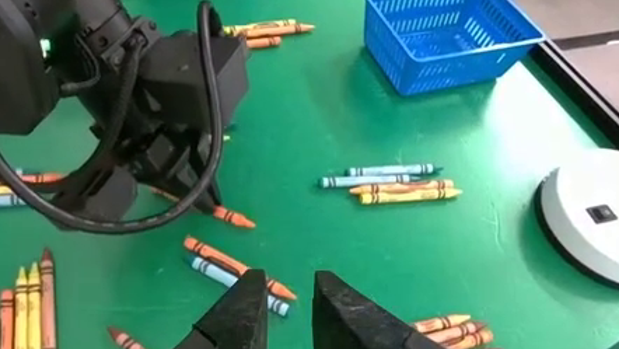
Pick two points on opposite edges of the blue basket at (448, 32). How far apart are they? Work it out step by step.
True span ≈ 15.9 cm
Opposite edges: (367, 46), (528, 19)
Apparent span = √((528 − 367)² + (46 − 19)²) = 163 px
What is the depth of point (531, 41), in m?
0.432
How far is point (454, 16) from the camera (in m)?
0.512
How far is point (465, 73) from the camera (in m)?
0.450
